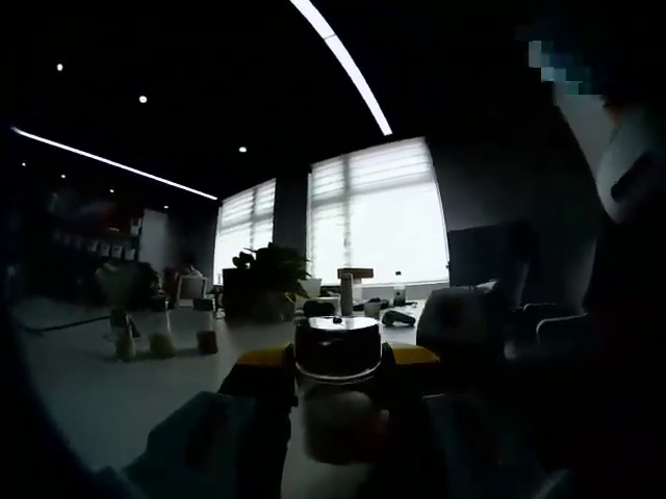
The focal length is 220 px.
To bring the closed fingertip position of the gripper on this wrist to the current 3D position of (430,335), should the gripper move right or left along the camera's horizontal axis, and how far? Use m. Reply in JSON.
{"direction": "right", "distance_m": 0.080}

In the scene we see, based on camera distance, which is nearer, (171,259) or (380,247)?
(380,247)

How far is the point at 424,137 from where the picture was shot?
7.652ft

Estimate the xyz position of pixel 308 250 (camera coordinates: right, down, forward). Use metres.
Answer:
(-0.421, 0.012, 2.831)

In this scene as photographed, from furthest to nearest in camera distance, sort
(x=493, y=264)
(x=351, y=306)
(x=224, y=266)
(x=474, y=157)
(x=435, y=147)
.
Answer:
(x=224, y=266) > (x=435, y=147) > (x=474, y=157) > (x=493, y=264) > (x=351, y=306)

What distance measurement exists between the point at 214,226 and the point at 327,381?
4695 millimetres

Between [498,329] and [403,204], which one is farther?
[403,204]

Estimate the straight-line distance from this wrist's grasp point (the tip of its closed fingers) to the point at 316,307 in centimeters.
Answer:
81.6

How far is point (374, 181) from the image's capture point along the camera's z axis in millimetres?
2610

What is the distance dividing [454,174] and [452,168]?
0.228 feet

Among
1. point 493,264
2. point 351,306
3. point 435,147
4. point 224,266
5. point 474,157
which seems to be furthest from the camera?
point 224,266

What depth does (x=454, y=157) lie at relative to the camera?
2.11 metres

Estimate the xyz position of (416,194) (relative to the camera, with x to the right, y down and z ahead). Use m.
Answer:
(0.863, -0.617, 2.338)

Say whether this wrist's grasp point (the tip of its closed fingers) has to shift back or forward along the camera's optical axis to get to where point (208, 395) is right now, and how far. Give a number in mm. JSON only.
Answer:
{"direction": "back", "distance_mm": 69}

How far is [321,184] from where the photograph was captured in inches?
116.96

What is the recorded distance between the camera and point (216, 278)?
3.72 metres

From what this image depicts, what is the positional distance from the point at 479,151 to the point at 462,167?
32.9cm

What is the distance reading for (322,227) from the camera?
9.329 feet

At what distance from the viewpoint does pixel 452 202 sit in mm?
2078

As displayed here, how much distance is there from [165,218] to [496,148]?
6.21 meters

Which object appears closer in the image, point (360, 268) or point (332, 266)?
point (360, 268)

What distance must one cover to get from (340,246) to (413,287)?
1.01m

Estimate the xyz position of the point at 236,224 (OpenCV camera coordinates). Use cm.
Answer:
(-190.1, -45.8, 366.8)

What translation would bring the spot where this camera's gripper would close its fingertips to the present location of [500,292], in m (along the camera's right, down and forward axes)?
(0.141, -0.012, 0.028)

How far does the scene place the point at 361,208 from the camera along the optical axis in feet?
8.64

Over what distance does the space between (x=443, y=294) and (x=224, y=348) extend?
49.0 centimetres

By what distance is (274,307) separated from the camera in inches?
36.28
